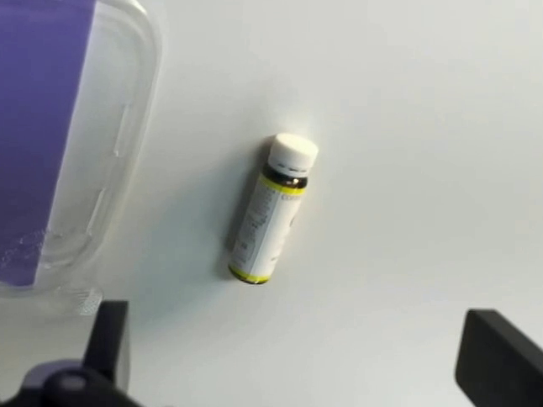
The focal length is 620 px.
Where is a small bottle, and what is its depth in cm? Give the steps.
Pixel: (270, 211)
Opposite edges: (242, 281), (299, 136)
Apparent span = √((299 - 242)² + (281 - 136)²) = 156 px
Physical span ≈ 8.3 cm
Depth = focal length · physical span / apparent span = 620 · 8.3 / 156 = 33.0 cm
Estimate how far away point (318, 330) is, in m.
0.377
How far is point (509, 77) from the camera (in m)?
0.292
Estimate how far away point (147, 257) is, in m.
0.348
